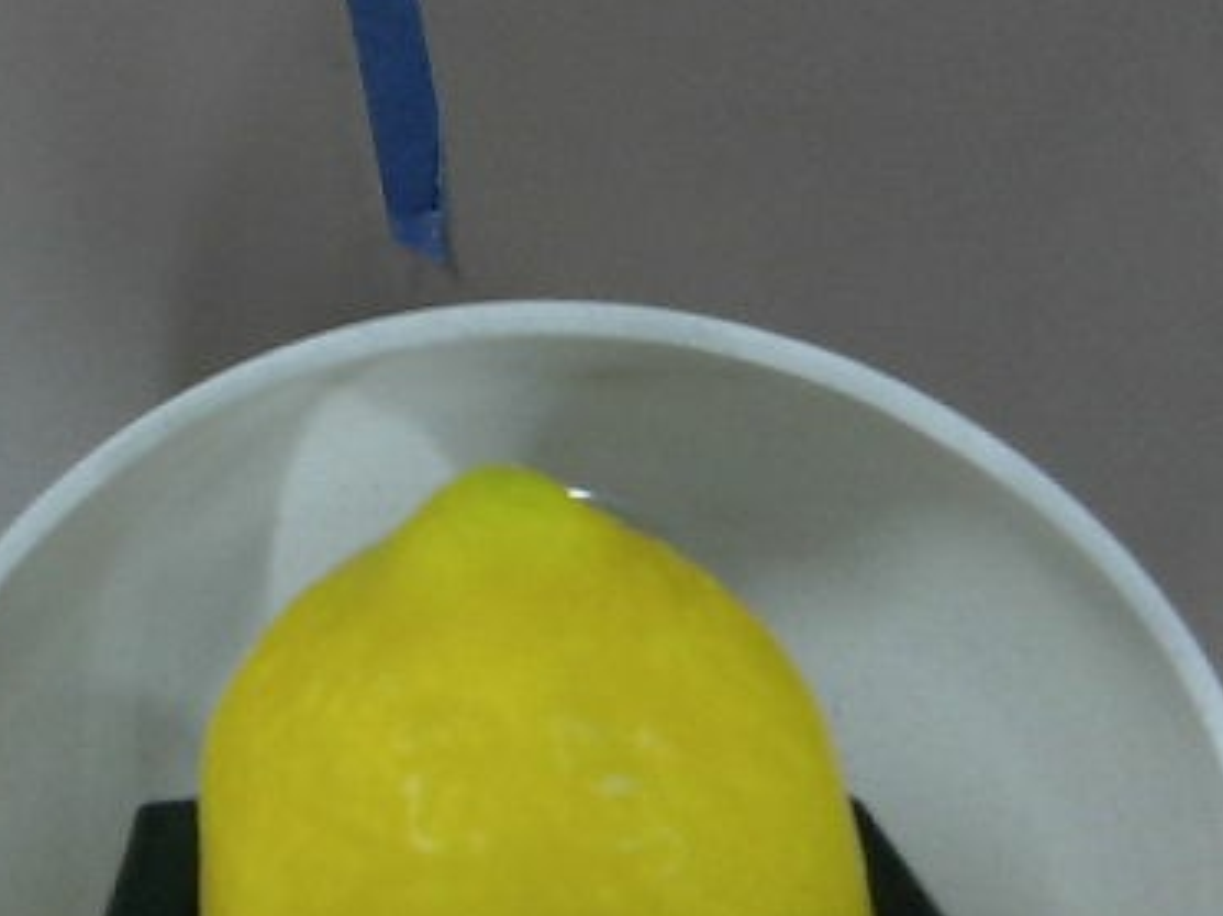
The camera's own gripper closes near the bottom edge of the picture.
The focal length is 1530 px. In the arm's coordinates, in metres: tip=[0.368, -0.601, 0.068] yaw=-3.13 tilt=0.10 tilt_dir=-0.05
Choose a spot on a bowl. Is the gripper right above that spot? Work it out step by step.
Bowl: at (1033, 723)
Spot straight below the gripper: (512, 657)
Gap right in the picture ≈ 0.066 m
Gap up in the picture ≈ 0.003 m
Picture right, in the arm's axes = (cos(yaw), sin(yaw)) = (cos(-3.13), sin(-3.13)) = (-1.000, -0.012)
Picture up, in the arm's axes = (-sin(yaw), cos(yaw)) = (0.012, -1.000)
Move = gap right × picture right + gap up × picture up = 0.066 × (-1.000, -0.012) + 0.003 × (0.012, -1.000) = (-0.066, -0.004) m
New position = tip + move = (0.368, -0.601) + (-0.066, -0.004) = (0.302, -0.605) m
Length of the move = √((-0.066)² + (-0.004)²) = 0.066 m
Lined up (within 0.02 m)? 0.066 ≥ 0.02, so no
